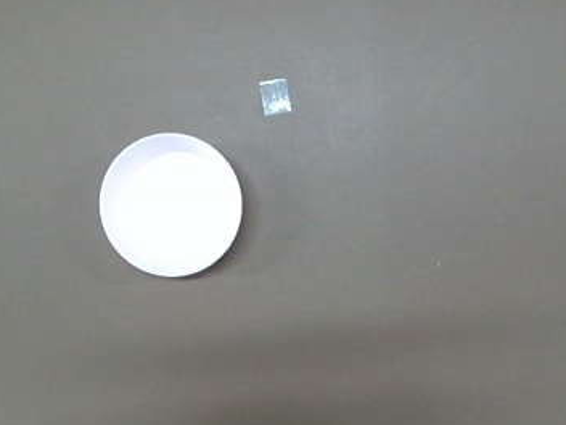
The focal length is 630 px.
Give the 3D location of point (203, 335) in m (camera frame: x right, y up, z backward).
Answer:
(-0.073, -0.114, -0.573)

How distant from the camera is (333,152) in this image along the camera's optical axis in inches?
22.12

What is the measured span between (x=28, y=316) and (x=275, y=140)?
281 mm

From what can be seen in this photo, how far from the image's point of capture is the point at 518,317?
0.558 m

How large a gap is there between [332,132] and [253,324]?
188 mm

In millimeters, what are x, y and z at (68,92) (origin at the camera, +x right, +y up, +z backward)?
(-191, 106, -572)

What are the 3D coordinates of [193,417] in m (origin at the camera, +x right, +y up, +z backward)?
(-0.084, -0.193, -0.575)

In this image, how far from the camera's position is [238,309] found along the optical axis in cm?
57.1

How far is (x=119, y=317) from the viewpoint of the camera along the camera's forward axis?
0.576m

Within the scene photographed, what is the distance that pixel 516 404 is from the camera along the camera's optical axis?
0.560 metres

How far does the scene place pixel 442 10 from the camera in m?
0.553

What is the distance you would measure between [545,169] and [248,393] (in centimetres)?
33.9

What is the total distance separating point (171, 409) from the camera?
576 millimetres

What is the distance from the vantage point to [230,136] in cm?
56.6

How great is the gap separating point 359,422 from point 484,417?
11.7 centimetres

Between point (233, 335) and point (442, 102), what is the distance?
0.926 feet

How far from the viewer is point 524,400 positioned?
559mm

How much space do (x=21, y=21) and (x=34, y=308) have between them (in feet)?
0.843
